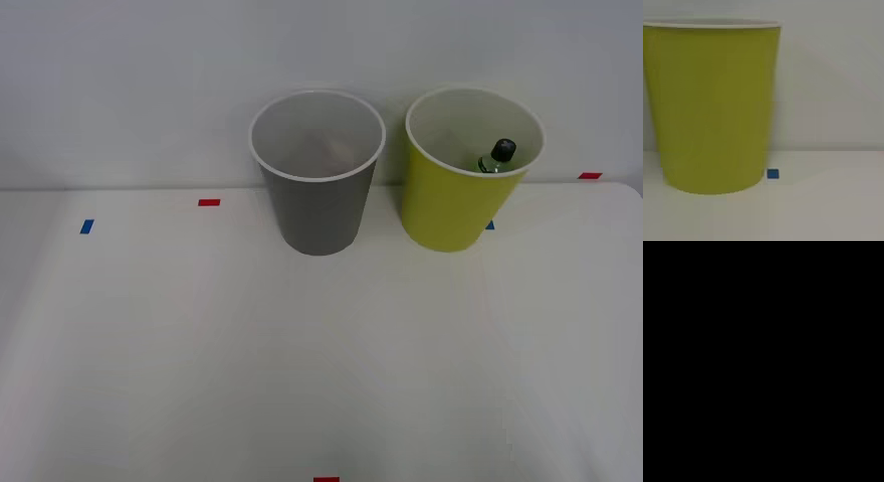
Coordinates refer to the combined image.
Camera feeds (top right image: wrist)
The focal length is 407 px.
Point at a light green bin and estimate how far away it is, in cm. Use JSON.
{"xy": [713, 107], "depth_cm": 52.0}
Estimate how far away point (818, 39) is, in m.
0.68
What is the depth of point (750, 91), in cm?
53.2
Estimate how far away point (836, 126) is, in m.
0.75
